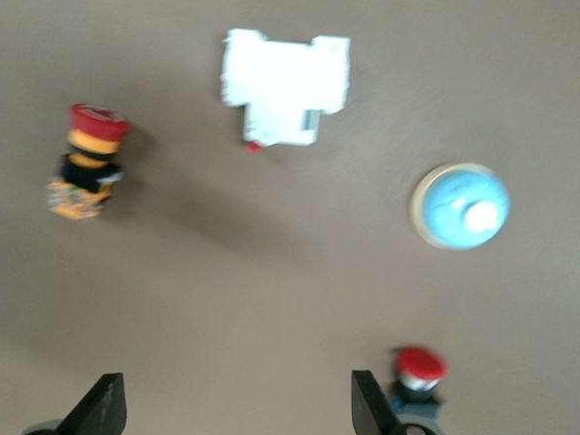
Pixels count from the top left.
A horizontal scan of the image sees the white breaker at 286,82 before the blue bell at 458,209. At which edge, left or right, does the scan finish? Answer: Right
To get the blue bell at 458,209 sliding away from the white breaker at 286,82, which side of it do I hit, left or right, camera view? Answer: Left
